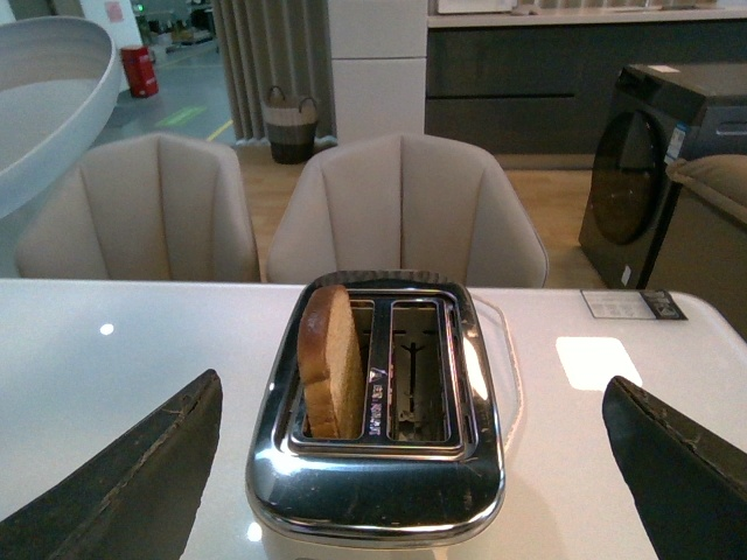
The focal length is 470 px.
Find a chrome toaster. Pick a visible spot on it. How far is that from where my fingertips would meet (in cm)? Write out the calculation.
Where the fingertips would meet: at (409, 389), depth: about 10.0 cm
Chrome toaster: at (379, 491), depth: about 25.2 cm
Forward = object depth - fingertip depth = 25.2 - 10.0 = 15.2 cm
Right of the fingertips: about -0.4 cm
Down from the fingertips: about 9.0 cm
Straight-line distance = sqrt(forward^2 + right^2 + down^2) = sqrt(15.2^2 + (-0.4)^2 + 9.0^2) = 17.7 cm
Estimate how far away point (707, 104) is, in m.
1.422
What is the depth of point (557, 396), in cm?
56.0
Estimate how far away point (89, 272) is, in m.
0.966
